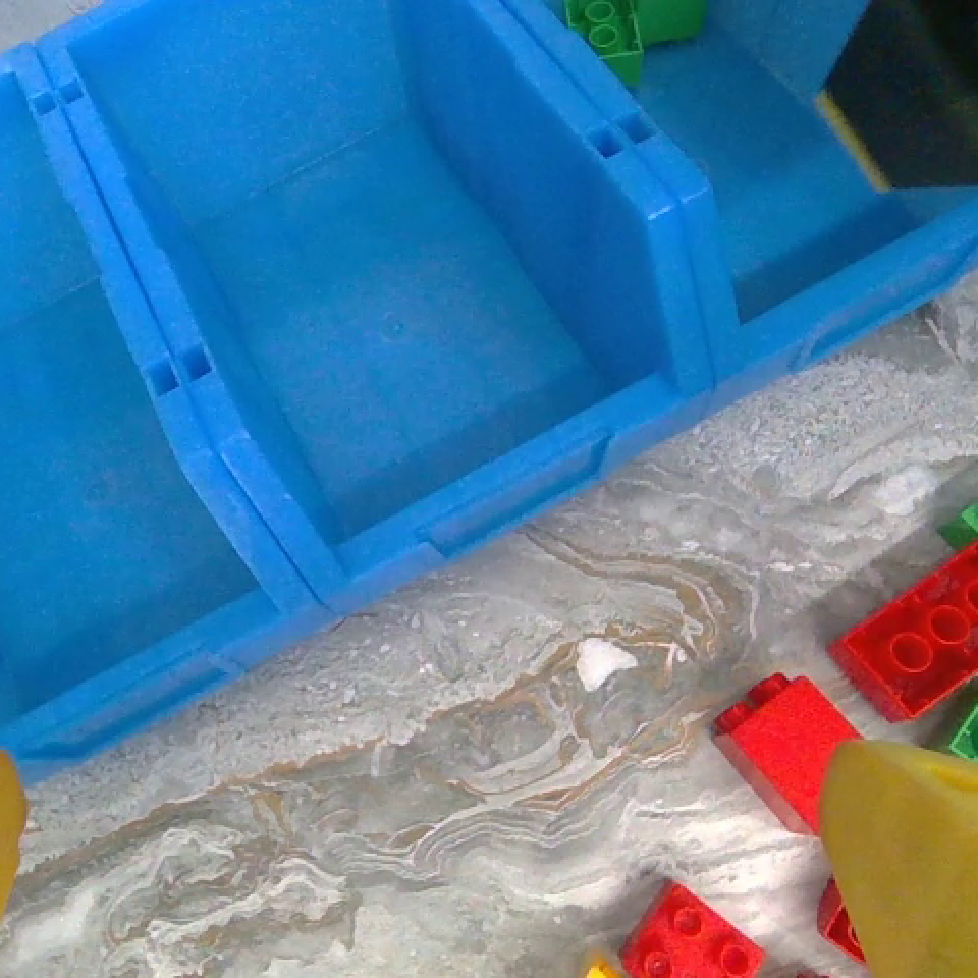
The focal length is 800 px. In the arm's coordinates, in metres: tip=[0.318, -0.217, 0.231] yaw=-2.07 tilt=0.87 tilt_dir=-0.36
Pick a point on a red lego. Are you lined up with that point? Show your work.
Red lego: at (783, 734)
Where the gripper would land if it went straight down: (511, 823)
Offset right in the image ≈ 0.089 m
Offset up in the image ≈ 0.026 m
Image right, in the arm's axes = (cos(yaw), sin(yaw)) = (cos(-2.07), sin(-2.07)) = (-0.479, -0.878)
Image up, in the arm's axes = (-sin(yaw), cos(yaw)) = (0.878, -0.479)
Move = offset right × image right + offset up × image up = 0.089 × (-0.479, -0.878) + 0.026 × (0.878, -0.479) = (-0.020, -0.091) m
New position = tip + move = (0.318, -0.217) + (-0.020, -0.091) = (0.298, -0.308) m
Length of the move = √((-0.020)² + (-0.091)²) = 0.093 m
Lined up (within 0.02 m)? 0.093 ≥ 0.02, so no
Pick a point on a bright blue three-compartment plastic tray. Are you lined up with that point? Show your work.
Bright blue three-compartment plastic tray: at (184, 331)
Where the gripper would land if it went straight down: (511, 823)
Offset right in the image ≈ -0.087 m
Offset up in the image ≈ 0.138 m
Image right, in the arm's axes = (cos(yaw), sin(yaw)) = (cos(-2.07), sin(-2.07)) = (-0.479, -0.878)
Image up, in the arm's axes = (-sin(yaw), cos(yaw)) = (0.878, -0.479)
Move = offset right × image right + offset up × image up = -0.087 × (-0.479, -0.878) + 0.138 × (0.878, -0.479) = (0.163, 0.010) m
New position = tip + move = (0.318, -0.217) + (0.163, 0.010) = (0.481, -0.207) m
Length of the move = √(0.163² + 0.010²) = 0.163 m
Lined up (within 0.02 m)? 0.163 ≥ 0.02, so no
